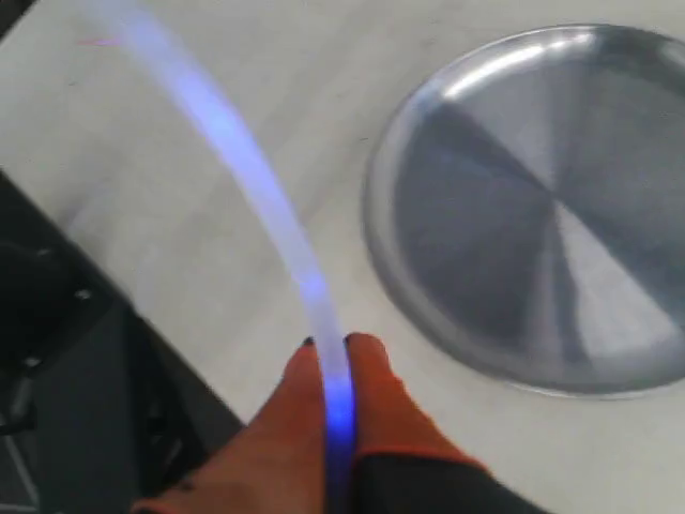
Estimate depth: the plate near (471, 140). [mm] 389
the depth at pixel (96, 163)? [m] 0.552
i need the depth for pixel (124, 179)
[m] 0.525
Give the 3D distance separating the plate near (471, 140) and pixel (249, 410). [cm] 25.2
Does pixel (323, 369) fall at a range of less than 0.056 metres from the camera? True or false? false
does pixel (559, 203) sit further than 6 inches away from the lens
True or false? true
